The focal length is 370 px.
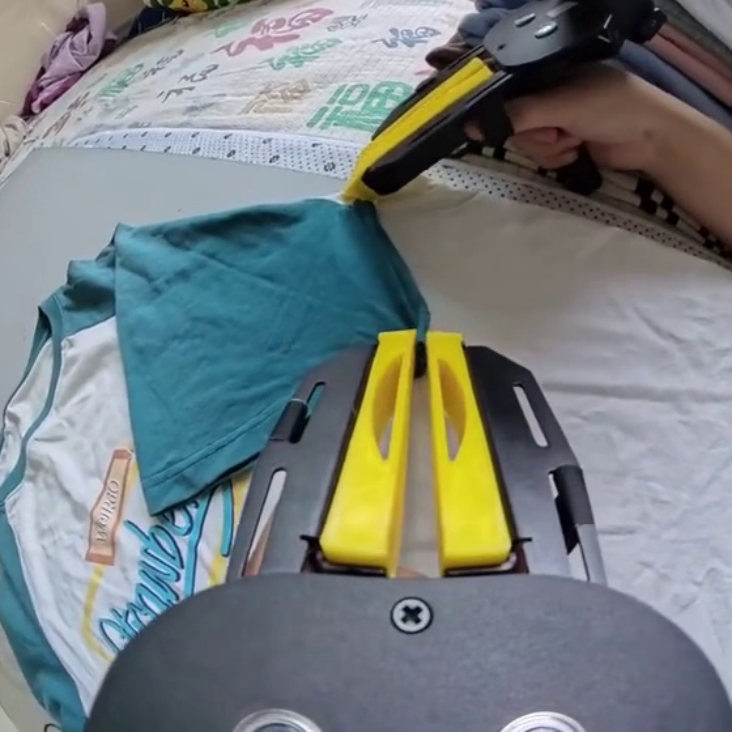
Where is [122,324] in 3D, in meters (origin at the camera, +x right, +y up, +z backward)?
(-0.205, 0.029, -0.274)

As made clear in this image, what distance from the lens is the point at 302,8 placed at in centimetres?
55.6

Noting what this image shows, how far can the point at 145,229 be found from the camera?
0.306 meters

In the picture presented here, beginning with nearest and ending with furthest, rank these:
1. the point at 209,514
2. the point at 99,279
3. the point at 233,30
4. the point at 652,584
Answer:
the point at 652,584 → the point at 209,514 → the point at 99,279 → the point at 233,30

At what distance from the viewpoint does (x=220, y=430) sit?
222 mm

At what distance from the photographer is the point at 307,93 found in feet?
1.210

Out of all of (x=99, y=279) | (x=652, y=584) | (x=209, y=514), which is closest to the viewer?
(x=652, y=584)

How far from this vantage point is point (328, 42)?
428 mm

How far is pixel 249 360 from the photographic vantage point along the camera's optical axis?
233 mm

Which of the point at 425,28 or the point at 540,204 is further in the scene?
the point at 425,28

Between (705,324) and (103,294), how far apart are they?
1.568 feet

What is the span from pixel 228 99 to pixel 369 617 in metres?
0.577

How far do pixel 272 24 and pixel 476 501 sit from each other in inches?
35.32

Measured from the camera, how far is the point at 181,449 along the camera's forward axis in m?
0.225

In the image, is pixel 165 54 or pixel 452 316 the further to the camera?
pixel 165 54

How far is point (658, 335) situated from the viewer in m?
0.173

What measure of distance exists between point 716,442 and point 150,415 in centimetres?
36.1

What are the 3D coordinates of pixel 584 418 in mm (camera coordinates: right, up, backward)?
(115, -31, -172)

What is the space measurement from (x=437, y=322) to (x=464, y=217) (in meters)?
0.082

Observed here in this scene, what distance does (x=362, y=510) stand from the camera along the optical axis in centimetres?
7.1

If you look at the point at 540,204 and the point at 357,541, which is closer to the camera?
the point at 357,541

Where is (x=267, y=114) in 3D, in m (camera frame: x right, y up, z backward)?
(-0.128, 0.292, -0.368)

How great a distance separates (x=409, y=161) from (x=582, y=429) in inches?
6.93
